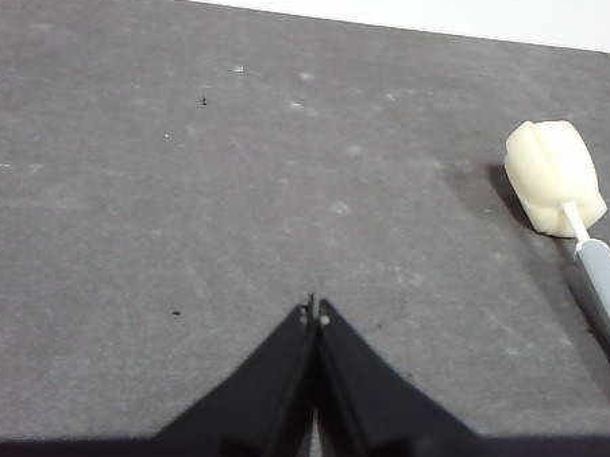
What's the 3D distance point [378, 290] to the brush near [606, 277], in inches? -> 4.9 inches
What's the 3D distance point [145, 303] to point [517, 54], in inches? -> 23.3 inches
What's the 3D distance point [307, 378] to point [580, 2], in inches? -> 30.6 inches
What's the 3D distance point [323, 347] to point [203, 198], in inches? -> 10.9 inches
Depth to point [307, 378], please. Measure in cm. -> 11.0 centimeters
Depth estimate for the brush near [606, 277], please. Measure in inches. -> 13.2 inches
